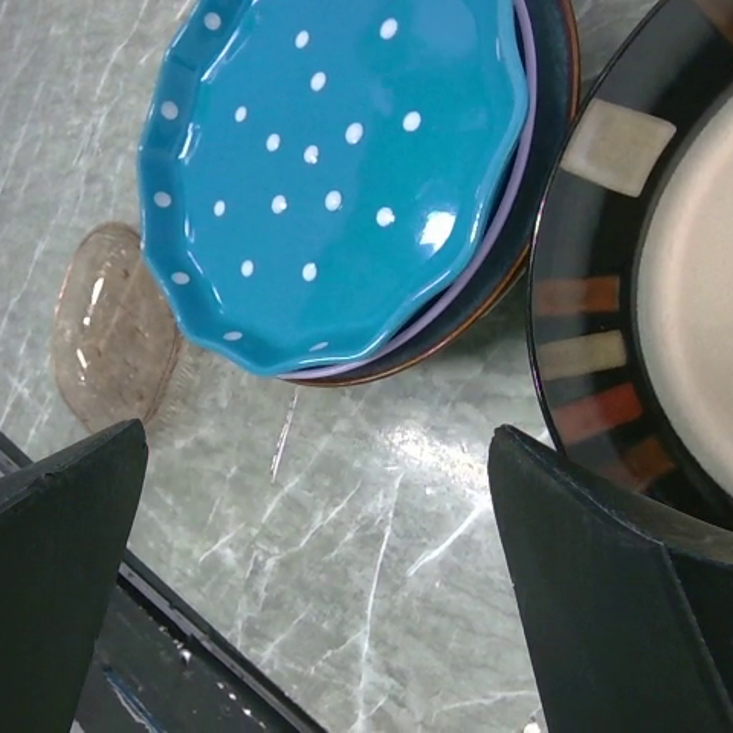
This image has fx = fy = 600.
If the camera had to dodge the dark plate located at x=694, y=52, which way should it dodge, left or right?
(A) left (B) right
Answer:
(A)
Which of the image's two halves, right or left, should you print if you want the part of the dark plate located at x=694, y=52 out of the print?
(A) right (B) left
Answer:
(B)
